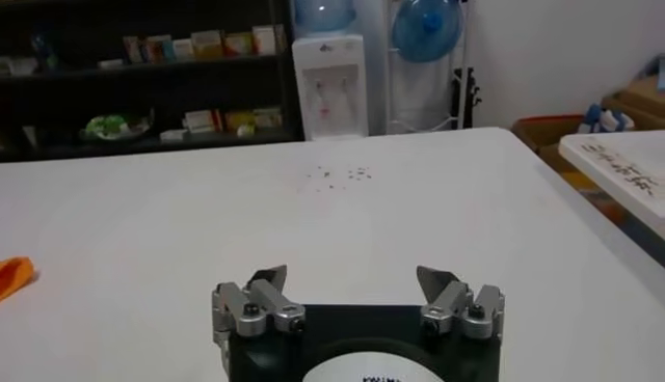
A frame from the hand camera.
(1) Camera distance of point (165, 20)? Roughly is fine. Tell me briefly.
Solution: That's 1.7 m.
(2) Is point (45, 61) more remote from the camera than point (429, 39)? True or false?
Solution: True.
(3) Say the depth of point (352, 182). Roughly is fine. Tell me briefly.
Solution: Depth: 0.5 m.
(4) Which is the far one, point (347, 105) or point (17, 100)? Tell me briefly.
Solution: I think point (17, 100).
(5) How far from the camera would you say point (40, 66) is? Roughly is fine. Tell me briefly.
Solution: It's 1.7 m away.
